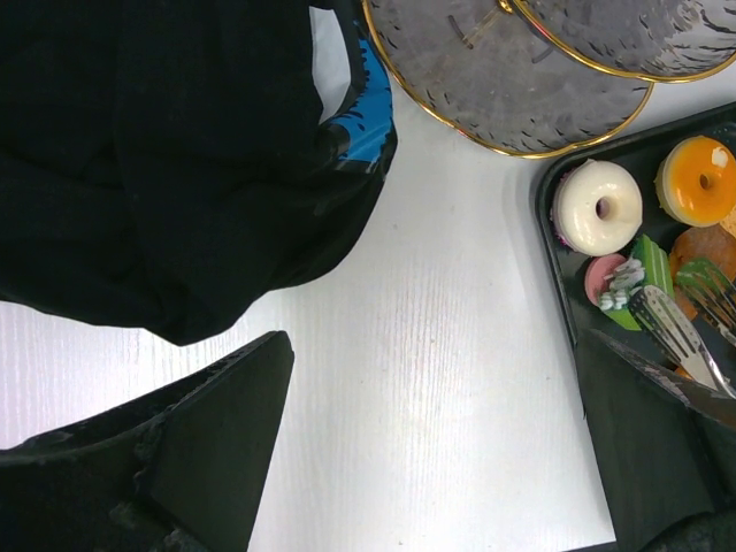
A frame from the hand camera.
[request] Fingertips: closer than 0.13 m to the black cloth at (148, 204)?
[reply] no
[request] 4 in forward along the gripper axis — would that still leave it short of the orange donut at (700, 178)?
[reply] yes
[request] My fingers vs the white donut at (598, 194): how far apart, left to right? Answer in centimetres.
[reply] right: 12
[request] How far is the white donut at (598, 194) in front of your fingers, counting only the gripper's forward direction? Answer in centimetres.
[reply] 19
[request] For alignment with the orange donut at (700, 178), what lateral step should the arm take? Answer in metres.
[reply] right: 0.21
